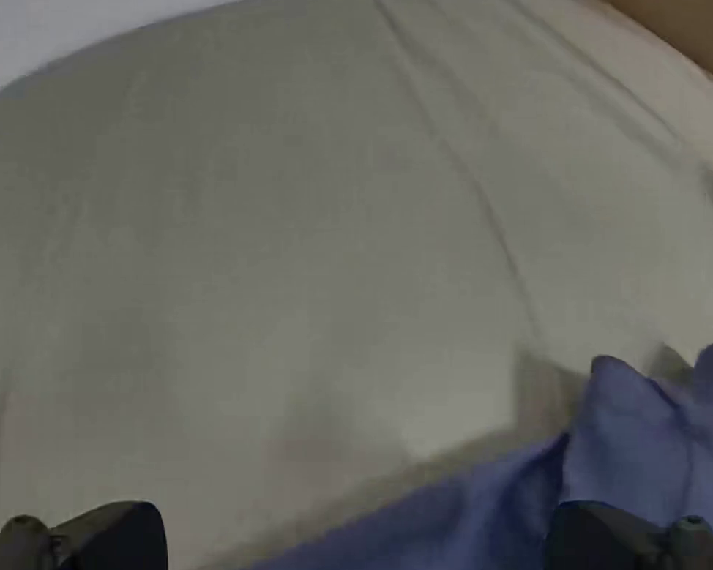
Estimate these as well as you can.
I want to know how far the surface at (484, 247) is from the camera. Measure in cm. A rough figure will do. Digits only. 21
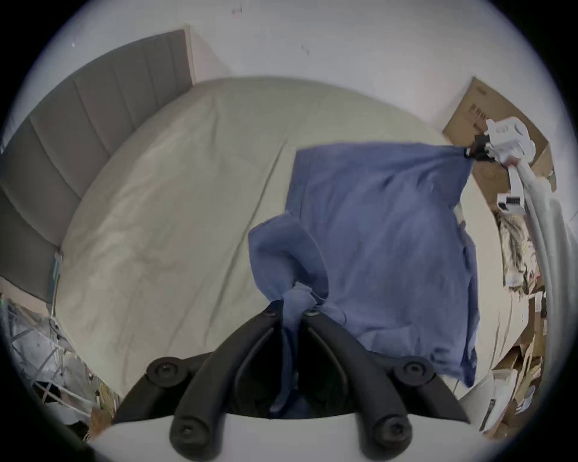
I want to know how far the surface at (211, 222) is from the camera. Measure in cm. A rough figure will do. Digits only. 24
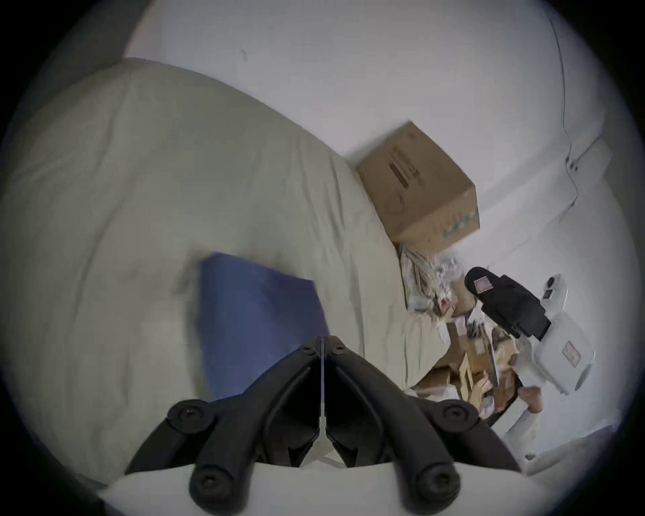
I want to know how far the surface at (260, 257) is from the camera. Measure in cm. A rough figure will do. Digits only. 31
